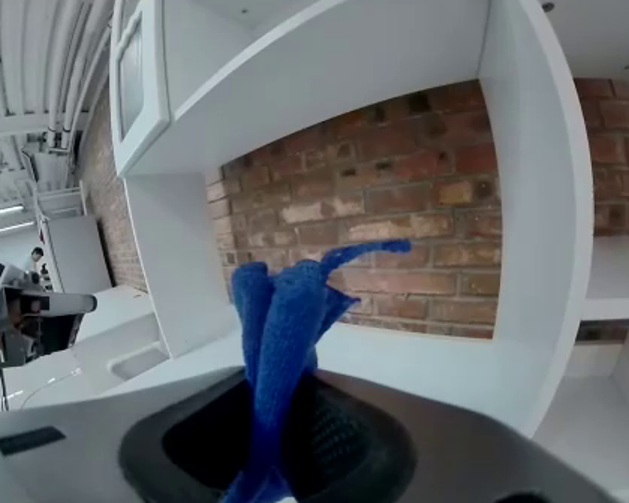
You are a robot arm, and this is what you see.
Operator: For this image, determine the depth of the point at column 360, row 98.
Robot: About 327 mm.
Operator: Please compute the straight-line distance between the point at column 375, row 330 and the point at column 442, row 259.
Robot: About 191 mm.
Operator: For the point at column 442, row 259 and the point at column 222, row 98, whose distance to the camera is larger?
Robot: The point at column 442, row 259.
Operator: Of the point at column 375, row 330 and the point at column 99, row 101, is the latter farther from the camera?
Robot: Yes.
Operator: Can you estimate how far the point at column 222, row 98 is from the point at column 280, row 90?
Robot: About 79 mm.
Operator: In this image, which is closer: the point at column 408, row 309 or the point at column 280, row 90?
Robot: The point at column 280, row 90.
